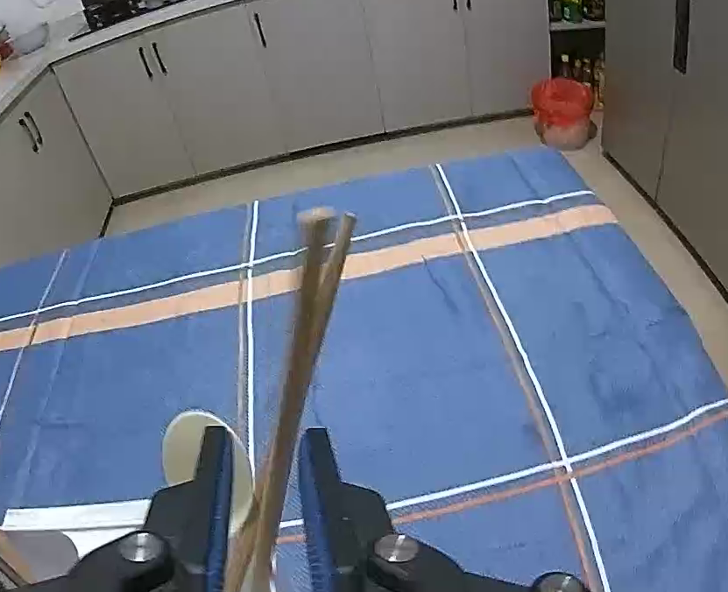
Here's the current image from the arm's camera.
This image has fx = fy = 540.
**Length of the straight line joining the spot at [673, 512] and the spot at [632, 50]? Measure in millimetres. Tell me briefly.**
The distance from the spot at [673, 512] to the spot at [632, 50] is 1682mm.

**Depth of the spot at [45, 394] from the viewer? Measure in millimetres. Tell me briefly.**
From the viewpoint of this photo, the spot at [45, 394] is 371mm away.

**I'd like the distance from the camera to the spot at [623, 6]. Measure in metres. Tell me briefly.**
Relative to the camera, the spot at [623, 6] sits at a depth of 1.41m.

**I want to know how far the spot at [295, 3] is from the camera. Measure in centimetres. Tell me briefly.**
The spot at [295, 3] has a depth from the camera of 173cm.

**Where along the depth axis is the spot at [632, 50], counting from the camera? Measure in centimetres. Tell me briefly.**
In camera coordinates, the spot at [632, 50] has a depth of 147cm.

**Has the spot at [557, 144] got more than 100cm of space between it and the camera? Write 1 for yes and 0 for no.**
1

